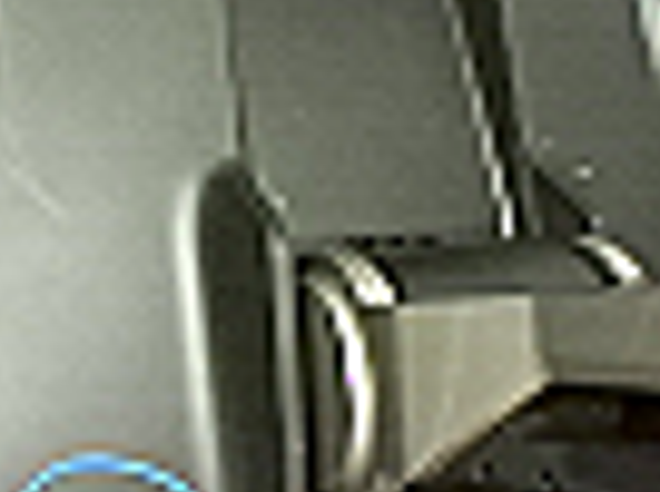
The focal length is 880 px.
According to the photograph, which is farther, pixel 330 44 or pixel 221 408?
pixel 330 44

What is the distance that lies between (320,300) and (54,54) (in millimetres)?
186

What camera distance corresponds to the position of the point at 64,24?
1.491ft

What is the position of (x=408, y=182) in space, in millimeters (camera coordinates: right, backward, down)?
(50, -563, -41)

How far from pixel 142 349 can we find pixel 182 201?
3.11 inches

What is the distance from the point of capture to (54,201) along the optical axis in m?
0.43

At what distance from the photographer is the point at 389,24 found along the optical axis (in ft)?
1.95

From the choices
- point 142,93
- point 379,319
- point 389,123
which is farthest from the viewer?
point 389,123

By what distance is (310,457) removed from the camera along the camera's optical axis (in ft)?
1.38

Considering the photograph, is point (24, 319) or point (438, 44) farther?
point (438, 44)

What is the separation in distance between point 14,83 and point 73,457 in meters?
0.18

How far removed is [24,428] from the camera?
39.8 cm

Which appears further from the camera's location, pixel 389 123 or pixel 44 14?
pixel 389 123

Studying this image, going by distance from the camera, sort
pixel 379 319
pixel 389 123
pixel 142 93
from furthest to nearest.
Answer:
pixel 389 123
pixel 142 93
pixel 379 319

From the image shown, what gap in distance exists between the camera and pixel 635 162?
2.051 ft

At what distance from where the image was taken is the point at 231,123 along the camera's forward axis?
18.94 inches

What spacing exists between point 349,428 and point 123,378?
114mm

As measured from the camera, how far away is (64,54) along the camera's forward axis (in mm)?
450

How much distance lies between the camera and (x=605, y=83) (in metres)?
0.62

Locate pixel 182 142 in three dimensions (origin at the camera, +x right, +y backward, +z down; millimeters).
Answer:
(-78, -465, -54)

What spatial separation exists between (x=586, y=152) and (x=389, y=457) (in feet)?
1.03

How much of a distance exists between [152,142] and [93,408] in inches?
5.46

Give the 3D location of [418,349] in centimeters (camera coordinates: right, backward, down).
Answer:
(3.6, -36.2, 4.2)
